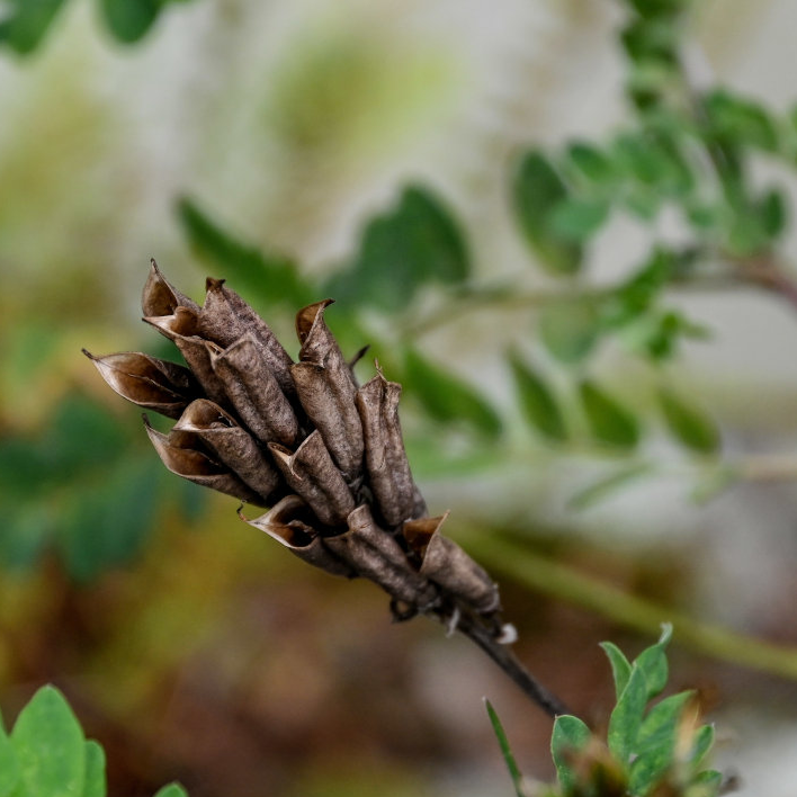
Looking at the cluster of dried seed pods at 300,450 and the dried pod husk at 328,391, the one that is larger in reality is the cluster of dried seed pods.
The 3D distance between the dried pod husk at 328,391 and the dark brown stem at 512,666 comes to 0.028m.
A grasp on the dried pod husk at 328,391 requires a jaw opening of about 0.004m.
